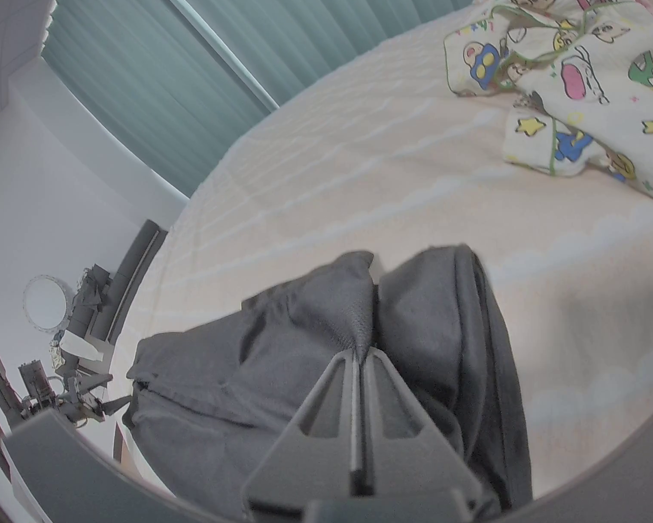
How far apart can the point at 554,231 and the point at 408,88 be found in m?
0.326

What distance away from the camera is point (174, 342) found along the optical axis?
286 mm

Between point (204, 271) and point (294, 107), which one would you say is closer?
point (204, 271)

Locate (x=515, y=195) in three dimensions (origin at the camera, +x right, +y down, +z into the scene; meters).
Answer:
(0.125, -0.041, 0.112)

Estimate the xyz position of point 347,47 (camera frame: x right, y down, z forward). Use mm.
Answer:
(91, -1255, 962)

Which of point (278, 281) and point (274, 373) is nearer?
point (274, 373)

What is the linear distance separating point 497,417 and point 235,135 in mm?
2008

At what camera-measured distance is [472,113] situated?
16.7 cm

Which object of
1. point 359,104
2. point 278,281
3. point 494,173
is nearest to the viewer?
point 494,173

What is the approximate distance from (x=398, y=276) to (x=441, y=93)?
270mm

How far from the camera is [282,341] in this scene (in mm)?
161

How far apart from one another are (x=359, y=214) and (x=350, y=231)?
1.9 centimetres

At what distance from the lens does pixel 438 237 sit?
0.455 feet

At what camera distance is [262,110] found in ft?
4.509

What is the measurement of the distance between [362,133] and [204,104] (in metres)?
1.758

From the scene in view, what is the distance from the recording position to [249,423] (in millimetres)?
153

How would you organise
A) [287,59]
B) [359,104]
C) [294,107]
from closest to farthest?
[359,104]
[294,107]
[287,59]

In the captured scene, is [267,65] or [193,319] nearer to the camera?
[193,319]

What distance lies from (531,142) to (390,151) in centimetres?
14.4

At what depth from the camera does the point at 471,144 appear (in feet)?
0.502

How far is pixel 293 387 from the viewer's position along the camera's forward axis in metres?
0.136

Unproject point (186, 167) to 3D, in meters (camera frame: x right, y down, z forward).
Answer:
(-1.391, -0.871, 1.881)

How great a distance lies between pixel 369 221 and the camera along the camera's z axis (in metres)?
0.188
